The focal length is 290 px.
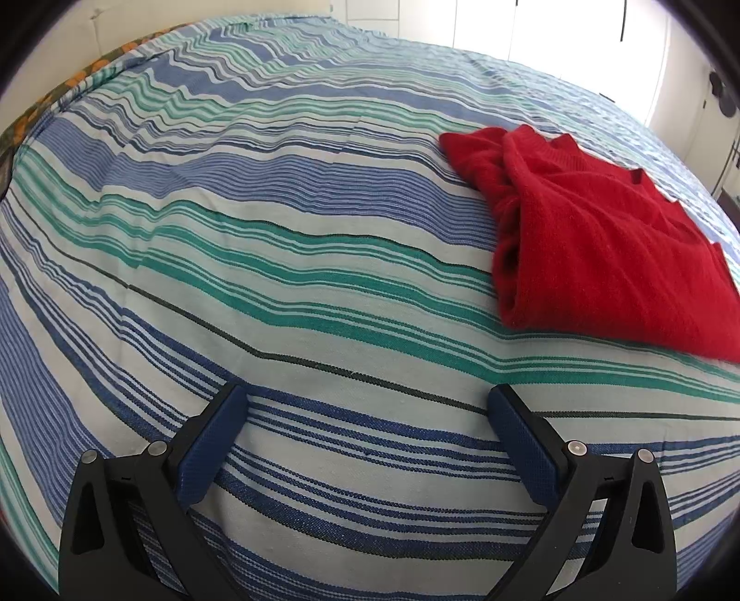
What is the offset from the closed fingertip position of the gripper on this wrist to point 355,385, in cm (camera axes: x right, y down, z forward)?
(-0.4, -0.8, -3.6)

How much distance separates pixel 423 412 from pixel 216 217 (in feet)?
0.502

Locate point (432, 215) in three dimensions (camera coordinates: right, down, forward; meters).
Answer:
(0.035, -0.049, 0.145)

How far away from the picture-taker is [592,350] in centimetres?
9.6

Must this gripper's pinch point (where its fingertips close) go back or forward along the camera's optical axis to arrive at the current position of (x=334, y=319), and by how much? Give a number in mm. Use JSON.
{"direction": "back", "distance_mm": 21}

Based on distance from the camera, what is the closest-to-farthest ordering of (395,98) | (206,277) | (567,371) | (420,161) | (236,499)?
(236,499), (567,371), (206,277), (420,161), (395,98)

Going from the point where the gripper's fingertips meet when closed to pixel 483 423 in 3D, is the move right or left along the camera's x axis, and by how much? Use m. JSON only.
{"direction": "right", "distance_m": 0.040}

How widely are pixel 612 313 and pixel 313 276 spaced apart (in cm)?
13.7

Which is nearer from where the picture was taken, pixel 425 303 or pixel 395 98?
pixel 425 303

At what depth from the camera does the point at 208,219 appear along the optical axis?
14.8 cm

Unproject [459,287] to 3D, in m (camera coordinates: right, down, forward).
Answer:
(0.039, -0.008, 0.118)

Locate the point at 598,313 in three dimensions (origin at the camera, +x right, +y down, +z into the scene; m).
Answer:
(0.100, 0.003, 0.093)

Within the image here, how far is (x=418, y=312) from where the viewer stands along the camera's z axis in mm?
111

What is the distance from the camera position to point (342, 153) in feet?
0.616

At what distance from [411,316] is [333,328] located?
31 millimetres

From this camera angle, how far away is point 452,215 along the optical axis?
145mm

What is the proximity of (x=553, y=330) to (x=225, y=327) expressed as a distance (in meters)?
0.139

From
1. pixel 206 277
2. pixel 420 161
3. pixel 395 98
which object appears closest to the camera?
pixel 206 277

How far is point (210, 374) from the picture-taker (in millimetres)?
95

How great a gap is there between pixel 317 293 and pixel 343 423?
0.054 meters

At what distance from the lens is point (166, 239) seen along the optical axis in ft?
0.455

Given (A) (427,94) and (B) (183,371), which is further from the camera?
(A) (427,94)

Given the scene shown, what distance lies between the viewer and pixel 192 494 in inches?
2.01

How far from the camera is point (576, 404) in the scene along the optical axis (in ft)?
0.275

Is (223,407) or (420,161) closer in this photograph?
(223,407)

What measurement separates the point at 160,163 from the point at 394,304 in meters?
0.257

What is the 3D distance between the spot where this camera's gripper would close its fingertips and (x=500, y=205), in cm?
11.4
